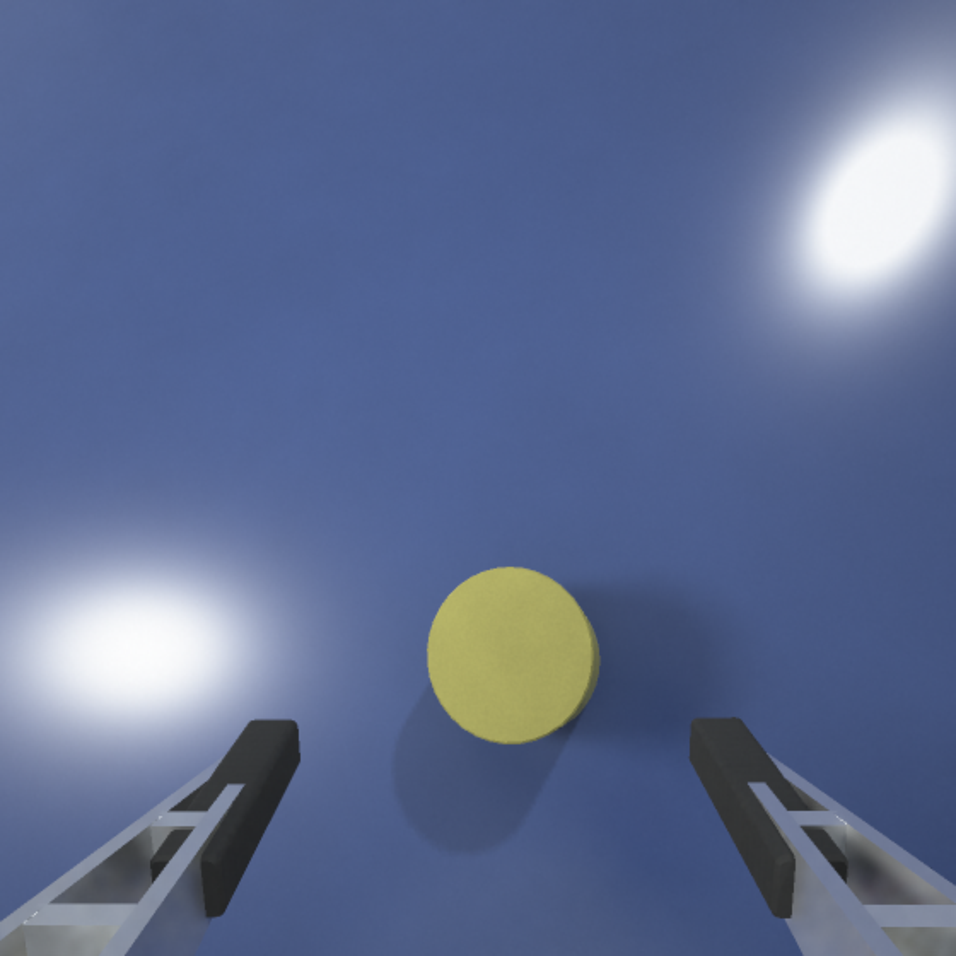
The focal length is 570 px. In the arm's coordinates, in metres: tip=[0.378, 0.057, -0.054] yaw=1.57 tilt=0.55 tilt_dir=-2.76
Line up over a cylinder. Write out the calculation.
Cylinder: at (512, 656)
Where the gripper would land: (529, 725)
Offset right in the image ≈ -0.004 m
Offset up in the image ≈ 0.016 m
Image right, in the arm's axes = (cos(yaw), sin(yaw)) = (cos(1.57), sin(1.57)) = (0.001, 1.000)
Image up, in the arm's axes = (-sin(yaw), cos(yaw)) = (-1.000, 0.001)
Move = offset right × image right + offset up × image up = -0.004 × (0.001, 1.000) + 0.016 × (-1.000, 0.001) = (-0.016, -0.004) m
Goal = tip + move = (0.378, 0.057) + (-0.016, -0.004) = (0.362, 0.053) m
Length of the move = √((-0.016)² + (-0.004)²) = 0.016 m
Lined up before the move (within 0.02 m)? 0.016 < 0.02, so yes
